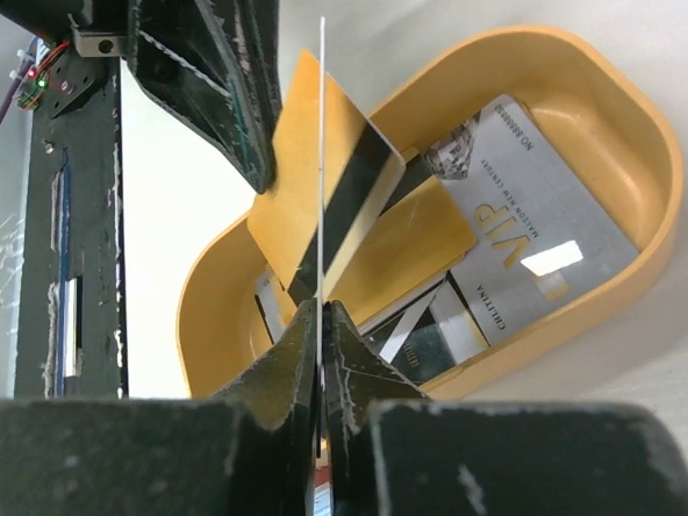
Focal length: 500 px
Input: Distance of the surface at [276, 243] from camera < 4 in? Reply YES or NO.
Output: NO
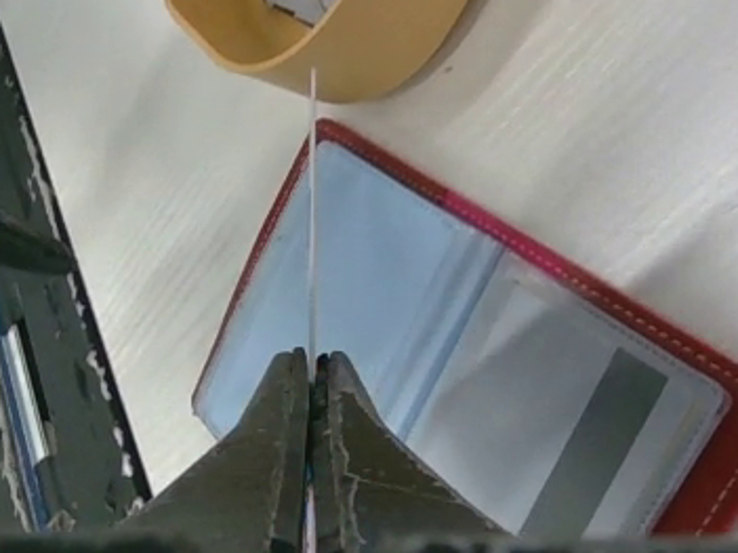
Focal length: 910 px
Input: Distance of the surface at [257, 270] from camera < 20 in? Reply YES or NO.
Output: YES
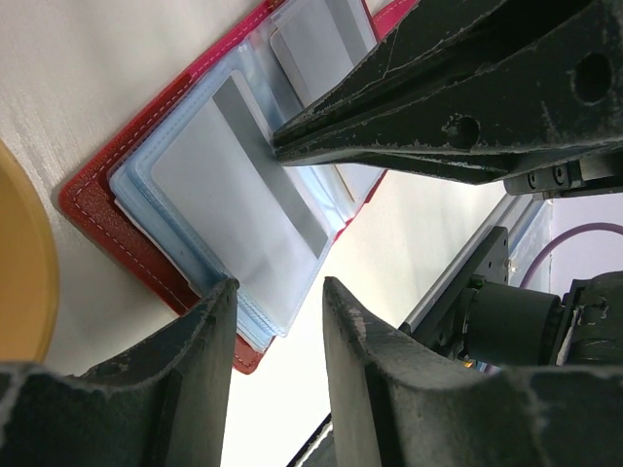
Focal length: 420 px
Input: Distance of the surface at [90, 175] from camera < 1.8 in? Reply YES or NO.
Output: NO
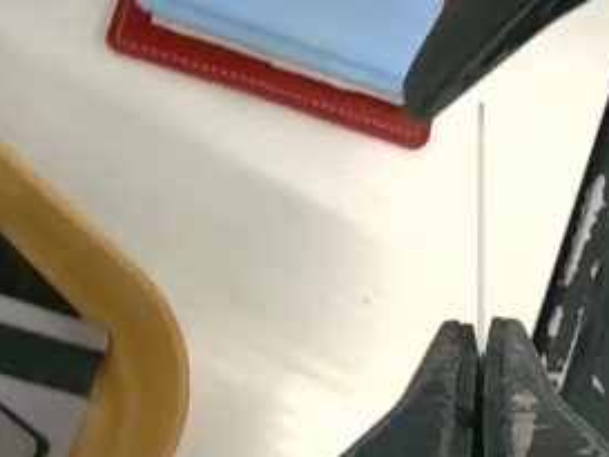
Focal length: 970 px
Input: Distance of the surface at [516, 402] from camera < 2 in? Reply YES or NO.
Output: NO
